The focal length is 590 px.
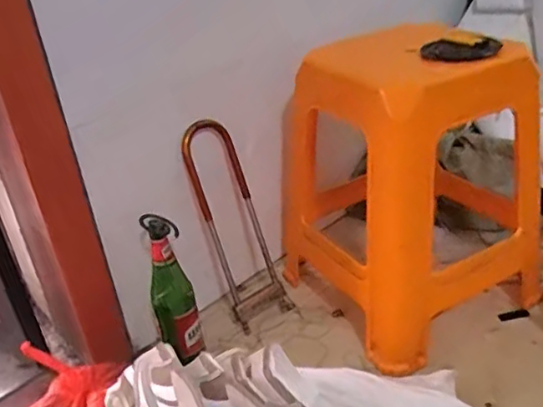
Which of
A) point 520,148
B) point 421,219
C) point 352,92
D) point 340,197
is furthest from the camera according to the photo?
point 340,197

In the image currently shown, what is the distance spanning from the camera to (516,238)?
989 millimetres

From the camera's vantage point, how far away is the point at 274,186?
1.398 m

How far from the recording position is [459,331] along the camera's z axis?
3.301ft

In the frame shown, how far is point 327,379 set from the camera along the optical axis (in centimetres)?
80.5

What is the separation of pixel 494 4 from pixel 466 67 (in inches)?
28.10

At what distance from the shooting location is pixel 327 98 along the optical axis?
3.500 feet

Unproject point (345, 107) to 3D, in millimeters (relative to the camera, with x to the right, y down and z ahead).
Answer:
(136, -177, 1082)

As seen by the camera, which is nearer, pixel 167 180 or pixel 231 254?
pixel 167 180

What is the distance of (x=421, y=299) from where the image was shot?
0.927 m

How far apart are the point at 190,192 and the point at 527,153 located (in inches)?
24.34

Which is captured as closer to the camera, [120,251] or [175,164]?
[175,164]

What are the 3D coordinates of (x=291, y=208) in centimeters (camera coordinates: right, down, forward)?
(4.2, 1.1, 126.5)

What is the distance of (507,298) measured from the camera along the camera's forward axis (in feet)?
3.523

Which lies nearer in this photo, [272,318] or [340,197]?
[272,318]

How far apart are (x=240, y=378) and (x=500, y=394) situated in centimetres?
49.4

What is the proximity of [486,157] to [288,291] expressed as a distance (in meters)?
0.537

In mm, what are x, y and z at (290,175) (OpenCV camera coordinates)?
(39, -57, 1209)

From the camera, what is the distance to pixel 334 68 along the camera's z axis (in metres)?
1.055

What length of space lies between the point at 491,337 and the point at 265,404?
1.794 ft

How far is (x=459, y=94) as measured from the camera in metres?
0.846

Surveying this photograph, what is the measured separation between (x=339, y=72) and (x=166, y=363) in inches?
24.60

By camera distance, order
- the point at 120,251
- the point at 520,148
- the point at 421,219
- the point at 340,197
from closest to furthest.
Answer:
the point at 421,219, the point at 520,148, the point at 340,197, the point at 120,251
